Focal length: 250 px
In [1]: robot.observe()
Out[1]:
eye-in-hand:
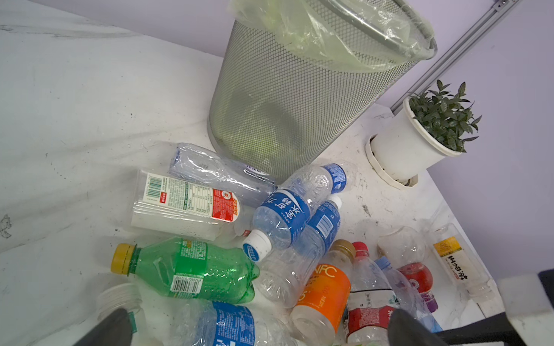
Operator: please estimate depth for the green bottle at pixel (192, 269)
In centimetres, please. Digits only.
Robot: 26.7
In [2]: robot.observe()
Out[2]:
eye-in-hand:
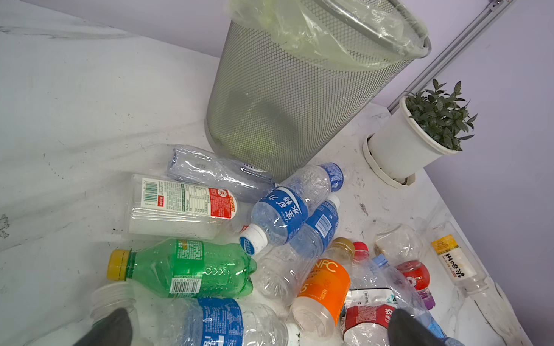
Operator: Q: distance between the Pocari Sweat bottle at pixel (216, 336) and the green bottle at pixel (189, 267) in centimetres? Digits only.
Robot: 7.0
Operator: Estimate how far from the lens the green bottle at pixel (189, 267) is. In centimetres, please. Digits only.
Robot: 26.8
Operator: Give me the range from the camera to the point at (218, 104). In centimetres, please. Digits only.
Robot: 40.2
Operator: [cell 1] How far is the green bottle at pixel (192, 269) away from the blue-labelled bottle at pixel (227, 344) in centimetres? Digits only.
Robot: 7.7
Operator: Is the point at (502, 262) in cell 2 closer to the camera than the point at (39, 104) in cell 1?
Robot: no
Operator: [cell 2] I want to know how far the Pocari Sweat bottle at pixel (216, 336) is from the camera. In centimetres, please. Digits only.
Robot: 24.5
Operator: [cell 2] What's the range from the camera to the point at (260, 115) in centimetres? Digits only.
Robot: 35.9
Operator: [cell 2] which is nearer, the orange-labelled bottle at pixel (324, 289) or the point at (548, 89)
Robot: orange-labelled bottle at pixel (324, 289)
